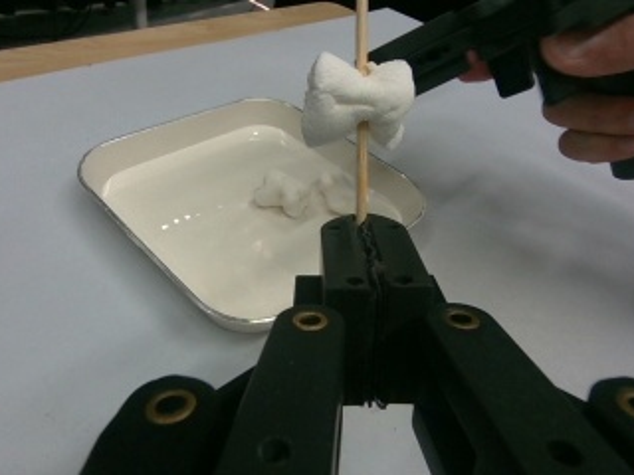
The tray at pixel column 187, row 232 appears at a camera distance of 0.222 meters.
The point at column 518, row 287 appears at a camera distance of 0.238 meters.
The point at column 611, row 183 appears at a camera distance of 0.340 meters.
The point at column 4, row 56 appears at a camera distance of 0.358 meters.
The point at column 282, row 335 appears at a camera distance of 0.069 meters.
The point at column 78, row 212 appears at a camera distance of 0.222 meters.
